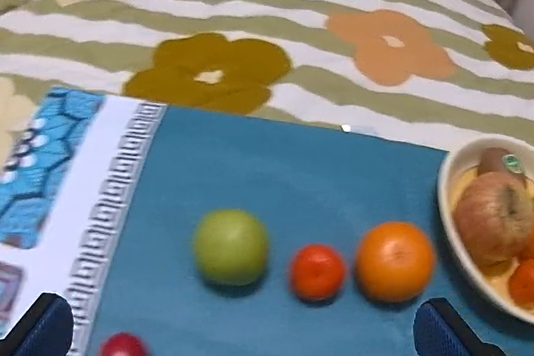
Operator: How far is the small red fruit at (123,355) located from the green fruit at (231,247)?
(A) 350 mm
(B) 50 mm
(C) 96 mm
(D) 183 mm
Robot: C
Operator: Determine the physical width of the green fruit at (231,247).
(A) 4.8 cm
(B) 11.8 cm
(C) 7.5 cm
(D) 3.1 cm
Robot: A
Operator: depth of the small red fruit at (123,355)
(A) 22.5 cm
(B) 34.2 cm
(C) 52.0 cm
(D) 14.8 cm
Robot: A
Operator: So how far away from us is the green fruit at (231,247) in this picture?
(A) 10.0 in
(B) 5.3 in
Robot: A
